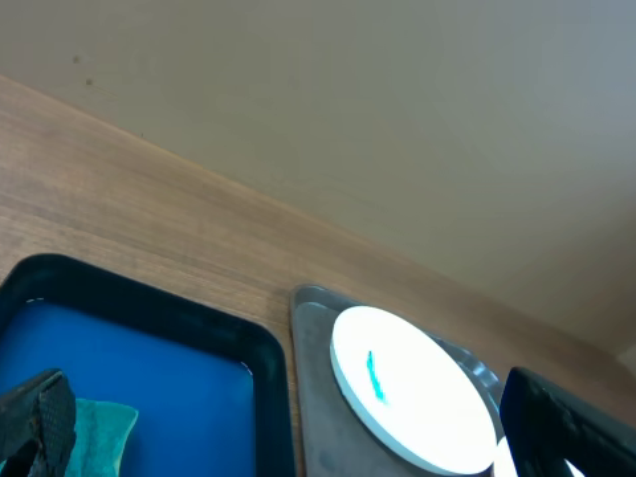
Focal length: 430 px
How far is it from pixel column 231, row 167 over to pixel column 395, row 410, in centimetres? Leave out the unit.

38.3

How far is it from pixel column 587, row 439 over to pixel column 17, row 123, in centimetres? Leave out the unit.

53.1

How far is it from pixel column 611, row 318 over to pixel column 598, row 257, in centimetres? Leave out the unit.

19.3

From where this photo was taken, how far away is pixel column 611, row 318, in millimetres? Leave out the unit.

929

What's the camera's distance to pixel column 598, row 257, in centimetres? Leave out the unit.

82.3

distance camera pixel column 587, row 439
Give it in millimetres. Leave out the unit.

70

